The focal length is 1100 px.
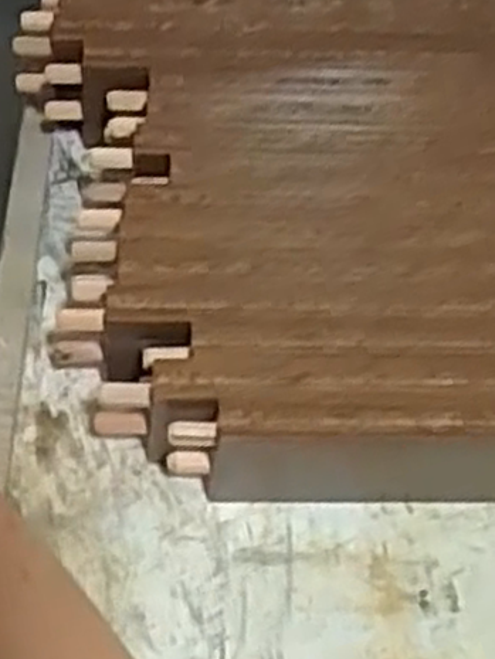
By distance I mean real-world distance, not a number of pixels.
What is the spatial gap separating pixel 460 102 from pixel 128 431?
0.619 feet

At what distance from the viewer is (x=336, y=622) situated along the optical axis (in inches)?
14.73

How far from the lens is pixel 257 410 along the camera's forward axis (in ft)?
1.191

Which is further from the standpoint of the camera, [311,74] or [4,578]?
[311,74]

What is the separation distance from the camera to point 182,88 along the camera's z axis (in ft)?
1.426

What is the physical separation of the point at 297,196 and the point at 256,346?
2.67 inches

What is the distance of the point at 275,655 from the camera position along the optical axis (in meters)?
0.366

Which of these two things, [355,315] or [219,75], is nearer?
[355,315]

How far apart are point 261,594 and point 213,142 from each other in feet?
0.557

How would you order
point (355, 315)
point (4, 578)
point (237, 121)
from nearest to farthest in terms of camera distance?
point (4, 578) < point (355, 315) < point (237, 121)

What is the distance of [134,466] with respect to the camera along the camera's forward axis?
39.7 cm

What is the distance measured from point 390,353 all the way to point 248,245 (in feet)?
0.208

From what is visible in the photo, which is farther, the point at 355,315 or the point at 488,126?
the point at 488,126

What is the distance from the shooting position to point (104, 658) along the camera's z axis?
0.780 feet

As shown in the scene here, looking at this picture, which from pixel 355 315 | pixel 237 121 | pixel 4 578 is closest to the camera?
pixel 4 578

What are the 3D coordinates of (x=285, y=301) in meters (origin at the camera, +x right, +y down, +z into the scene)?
(0.013, -0.010, 0.385)

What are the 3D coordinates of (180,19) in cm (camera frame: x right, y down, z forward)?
(-2.8, -12.7, 45.4)

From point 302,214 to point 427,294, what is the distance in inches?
2.11

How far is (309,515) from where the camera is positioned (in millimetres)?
395

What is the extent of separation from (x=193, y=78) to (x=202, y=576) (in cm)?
19.5

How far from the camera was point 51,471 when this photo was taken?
393 mm

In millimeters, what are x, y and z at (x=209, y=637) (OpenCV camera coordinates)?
(-13, 104, 367)

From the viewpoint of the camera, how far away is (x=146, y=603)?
36.9 centimetres
